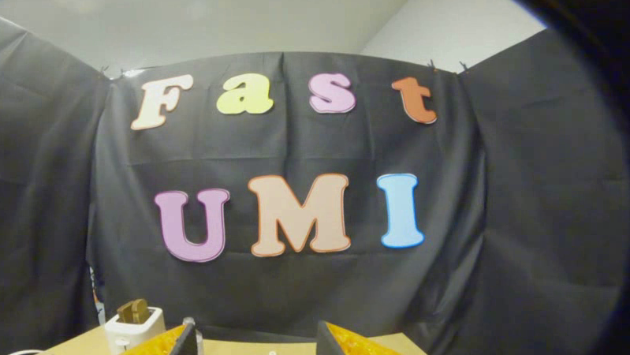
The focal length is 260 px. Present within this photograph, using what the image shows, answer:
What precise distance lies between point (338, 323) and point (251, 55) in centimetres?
137.6

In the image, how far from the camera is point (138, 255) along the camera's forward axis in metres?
0.79

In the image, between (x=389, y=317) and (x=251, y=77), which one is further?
(x=251, y=77)

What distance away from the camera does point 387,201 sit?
36.67 inches

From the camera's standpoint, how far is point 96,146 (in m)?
0.88

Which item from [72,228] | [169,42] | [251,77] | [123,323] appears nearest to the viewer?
[123,323]

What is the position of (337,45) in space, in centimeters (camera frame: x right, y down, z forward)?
(26.8, -137.8, 203.9)

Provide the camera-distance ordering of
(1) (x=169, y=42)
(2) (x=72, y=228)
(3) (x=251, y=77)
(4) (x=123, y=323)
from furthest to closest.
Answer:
(1) (x=169, y=42)
(3) (x=251, y=77)
(2) (x=72, y=228)
(4) (x=123, y=323)

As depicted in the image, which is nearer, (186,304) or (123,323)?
(123,323)

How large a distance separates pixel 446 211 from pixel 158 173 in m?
1.14

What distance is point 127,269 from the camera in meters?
0.77

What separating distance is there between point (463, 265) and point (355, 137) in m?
0.71

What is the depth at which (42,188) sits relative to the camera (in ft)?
1.84

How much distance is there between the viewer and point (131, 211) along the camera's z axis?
33.11 inches

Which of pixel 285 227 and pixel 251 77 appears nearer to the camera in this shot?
pixel 285 227

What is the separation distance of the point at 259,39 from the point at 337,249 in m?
1.95

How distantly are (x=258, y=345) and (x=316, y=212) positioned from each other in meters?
0.56

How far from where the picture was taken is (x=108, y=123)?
917mm

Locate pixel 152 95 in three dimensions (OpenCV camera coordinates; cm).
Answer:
(-73.0, -49.7, 100.8)

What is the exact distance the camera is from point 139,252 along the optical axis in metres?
0.80

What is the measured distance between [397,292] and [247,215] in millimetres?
633

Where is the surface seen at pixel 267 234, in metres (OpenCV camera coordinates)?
(-0.163, 0.227, 0.868)

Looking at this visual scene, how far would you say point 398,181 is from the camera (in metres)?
0.96
